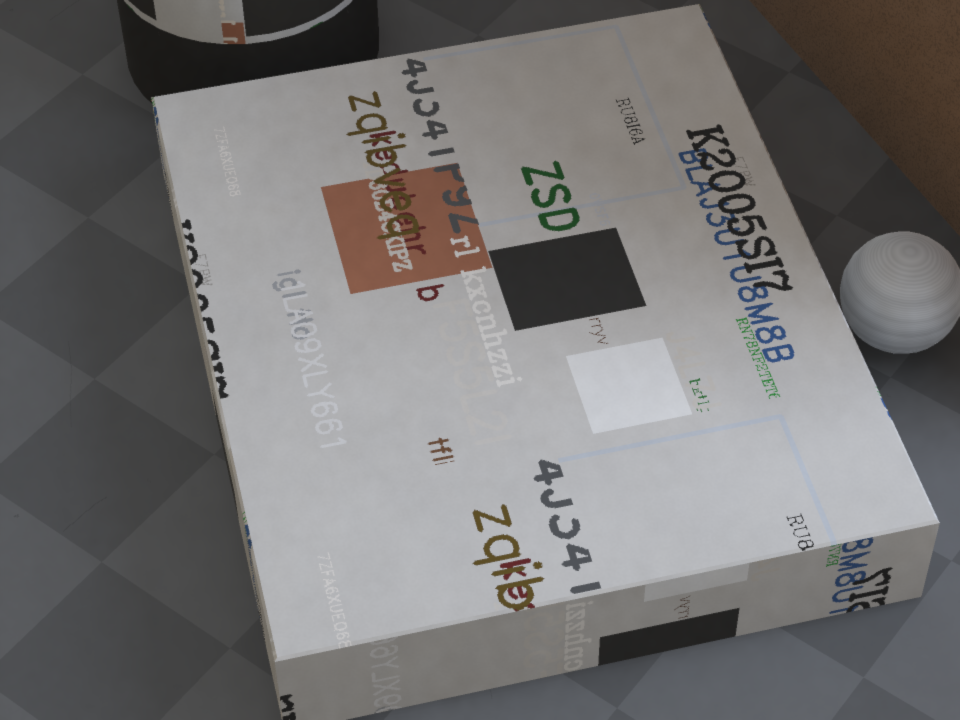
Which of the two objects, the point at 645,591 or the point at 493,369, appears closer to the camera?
the point at 645,591

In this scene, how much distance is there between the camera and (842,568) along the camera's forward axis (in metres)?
0.62

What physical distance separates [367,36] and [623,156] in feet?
0.38

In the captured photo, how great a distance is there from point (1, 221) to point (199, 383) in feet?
0.32

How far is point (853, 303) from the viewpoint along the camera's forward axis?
0.68 m

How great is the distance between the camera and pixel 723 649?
632 mm

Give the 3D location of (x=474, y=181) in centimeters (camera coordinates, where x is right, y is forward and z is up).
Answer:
(-0.2, 69.8, 5.5)

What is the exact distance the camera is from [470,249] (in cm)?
67.9

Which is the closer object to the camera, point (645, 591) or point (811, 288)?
point (645, 591)

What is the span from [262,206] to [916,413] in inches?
8.16

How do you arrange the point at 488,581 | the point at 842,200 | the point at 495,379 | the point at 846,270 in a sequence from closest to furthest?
1. the point at 488,581
2. the point at 495,379
3. the point at 846,270
4. the point at 842,200

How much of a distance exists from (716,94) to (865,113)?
0.07 m

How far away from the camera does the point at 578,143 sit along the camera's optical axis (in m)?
0.71

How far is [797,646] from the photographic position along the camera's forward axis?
63.2cm

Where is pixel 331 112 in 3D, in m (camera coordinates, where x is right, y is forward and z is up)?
(-0.047, 0.718, 0.078)

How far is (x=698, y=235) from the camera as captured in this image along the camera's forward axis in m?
0.68

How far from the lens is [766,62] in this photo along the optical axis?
785 mm
